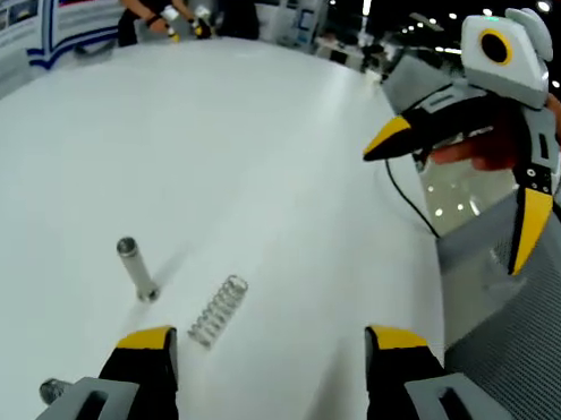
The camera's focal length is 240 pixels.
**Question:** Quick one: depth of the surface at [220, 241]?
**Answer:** ~18.4 centimeters.

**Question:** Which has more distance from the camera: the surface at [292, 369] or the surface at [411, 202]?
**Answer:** The surface at [411, 202].

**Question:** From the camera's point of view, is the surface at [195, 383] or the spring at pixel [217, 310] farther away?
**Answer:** The spring at pixel [217, 310].

